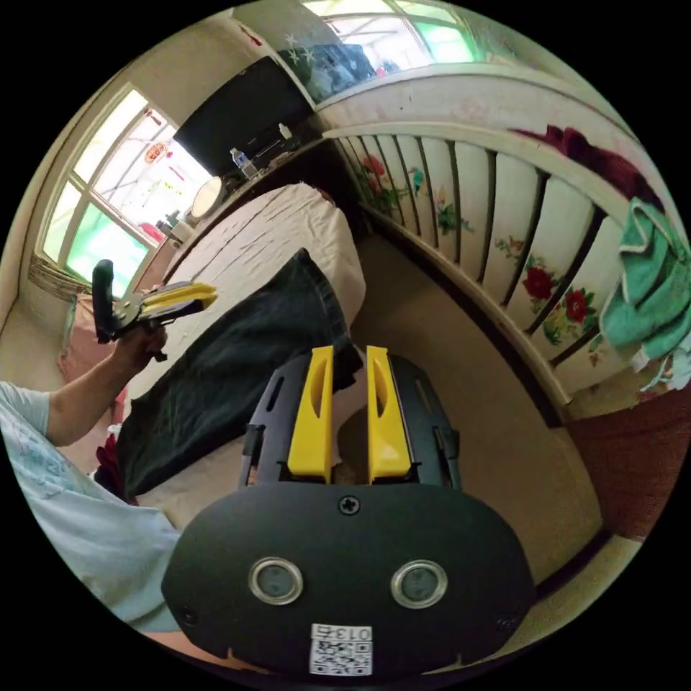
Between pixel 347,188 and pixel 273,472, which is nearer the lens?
Pixel 273,472
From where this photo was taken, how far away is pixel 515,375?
0.793 metres
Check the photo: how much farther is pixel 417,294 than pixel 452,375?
0.224 metres
